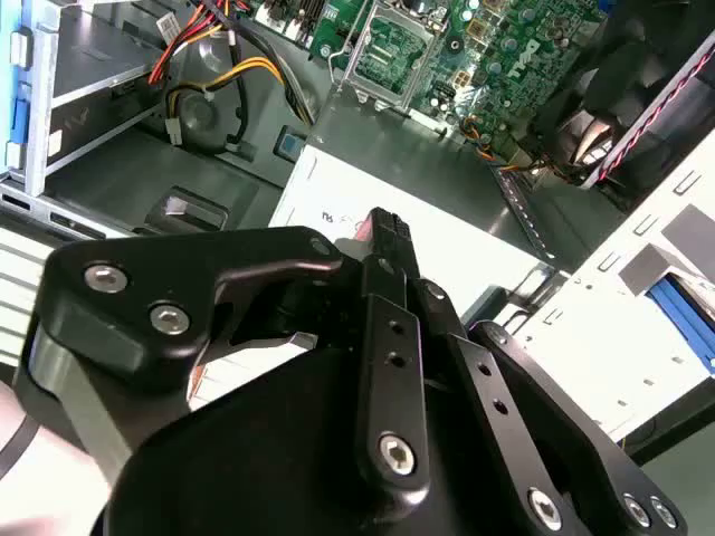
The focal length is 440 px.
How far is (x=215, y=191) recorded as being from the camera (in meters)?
0.319

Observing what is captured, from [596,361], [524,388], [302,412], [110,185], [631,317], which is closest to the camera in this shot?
[302,412]

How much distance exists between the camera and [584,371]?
1.581ft

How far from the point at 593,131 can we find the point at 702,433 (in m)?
2.040

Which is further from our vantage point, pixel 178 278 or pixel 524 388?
pixel 524 388

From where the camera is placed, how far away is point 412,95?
298 mm

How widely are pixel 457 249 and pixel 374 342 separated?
14.5 cm

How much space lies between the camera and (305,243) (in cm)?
11.4

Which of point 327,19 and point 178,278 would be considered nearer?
point 178,278

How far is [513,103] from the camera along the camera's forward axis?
31.3 cm

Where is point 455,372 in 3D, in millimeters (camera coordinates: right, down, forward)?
(21, 23, 94)

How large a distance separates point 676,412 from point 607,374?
160.3cm

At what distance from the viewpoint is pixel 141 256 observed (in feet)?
0.269

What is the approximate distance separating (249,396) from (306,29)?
0.278 metres

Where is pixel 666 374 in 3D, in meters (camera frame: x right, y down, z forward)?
(0.340, 0.119, 0.478)

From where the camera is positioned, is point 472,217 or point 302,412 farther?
point 472,217

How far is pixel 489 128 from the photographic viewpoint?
1.062ft

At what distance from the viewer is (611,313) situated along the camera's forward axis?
0.437m

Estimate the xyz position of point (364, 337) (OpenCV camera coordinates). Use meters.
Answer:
(0.002, 0.014, 0.087)

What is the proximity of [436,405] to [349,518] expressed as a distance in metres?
0.034

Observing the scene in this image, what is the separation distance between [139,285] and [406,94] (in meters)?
0.260

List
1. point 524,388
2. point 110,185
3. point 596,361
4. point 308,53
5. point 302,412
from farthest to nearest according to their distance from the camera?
point 596,361 > point 308,53 > point 110,185 > point 524,388 > point 302,412

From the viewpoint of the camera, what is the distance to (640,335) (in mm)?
451
